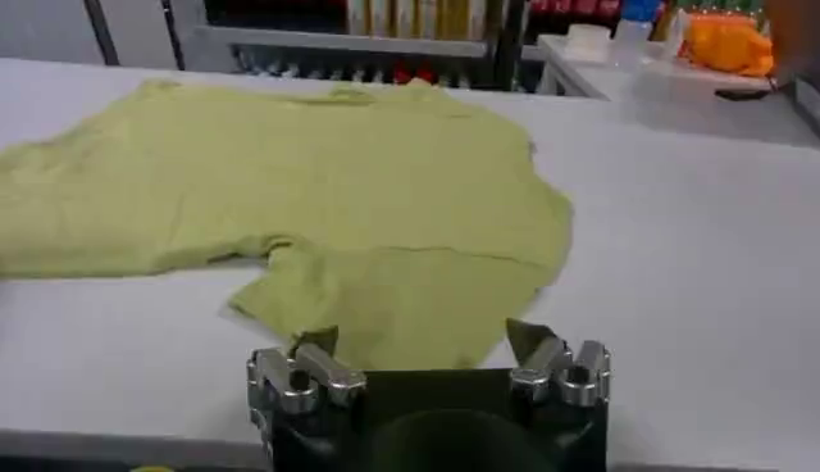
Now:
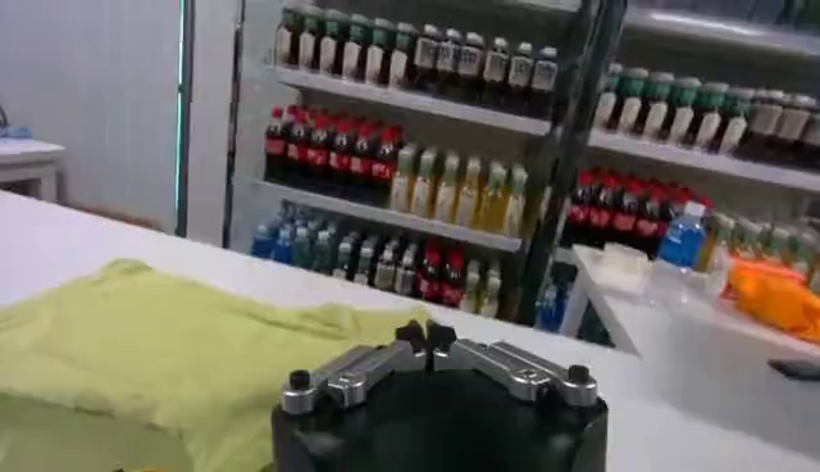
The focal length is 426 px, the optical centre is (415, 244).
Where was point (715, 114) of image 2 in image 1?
out of view
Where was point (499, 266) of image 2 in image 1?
[467, 77]
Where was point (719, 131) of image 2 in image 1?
out of view
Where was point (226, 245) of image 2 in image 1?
hidden
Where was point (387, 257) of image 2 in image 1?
hidden
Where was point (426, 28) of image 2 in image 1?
out of view
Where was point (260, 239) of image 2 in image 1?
hidden
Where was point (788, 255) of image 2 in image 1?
[741, 13]
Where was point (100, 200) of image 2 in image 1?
hidden
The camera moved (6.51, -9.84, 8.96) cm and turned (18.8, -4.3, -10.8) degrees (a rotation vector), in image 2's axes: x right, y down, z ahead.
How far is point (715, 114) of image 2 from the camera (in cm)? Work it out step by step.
Same point in image 1: out of view, so can't triangulate
Depth by eye ≈ 118.0 cm
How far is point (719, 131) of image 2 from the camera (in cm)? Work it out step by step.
Same point in image 1: out of view, so can't triangulate
Depth by eye ≈ 120.4 cm
